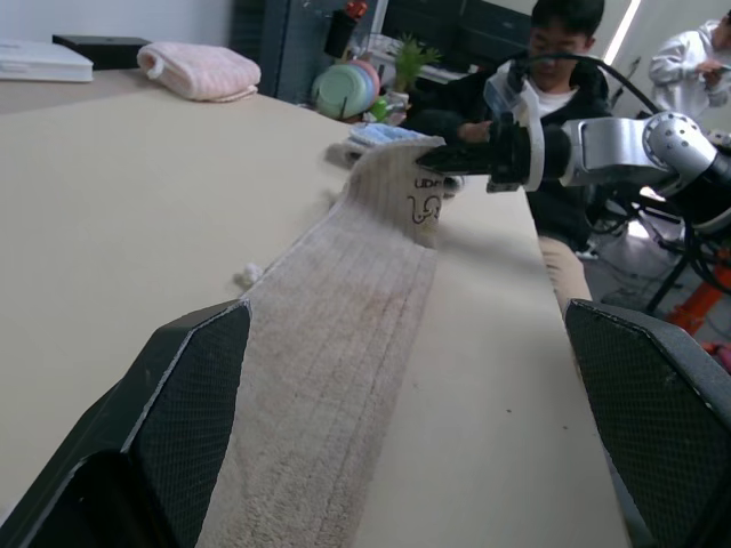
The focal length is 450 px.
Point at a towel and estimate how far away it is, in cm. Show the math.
Location: (201, 73)
Opposite edges: (141, 66), (260, 79)
Size in pixels = √((260 - 141)² + (79 - 66)²) = 120 px
True size ≈ 18.1 cm
Depth = focal length · true size / size in pixels = 450 · 18.1 / 120 = 67.9 cm
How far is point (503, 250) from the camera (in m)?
0.494
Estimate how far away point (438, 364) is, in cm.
29.1
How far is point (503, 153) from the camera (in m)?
0.406
